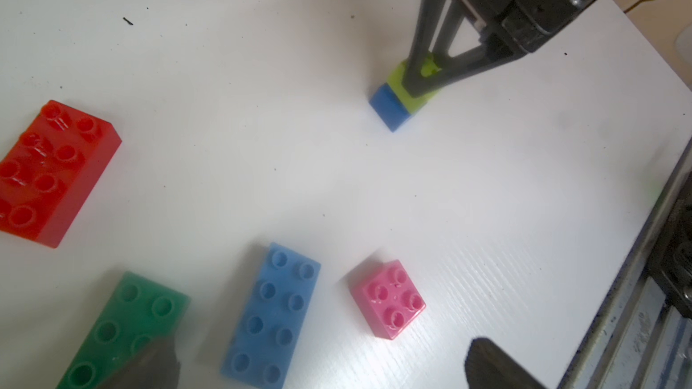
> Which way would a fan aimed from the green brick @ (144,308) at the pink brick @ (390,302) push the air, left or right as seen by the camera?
right
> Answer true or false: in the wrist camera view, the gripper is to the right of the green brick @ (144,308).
true
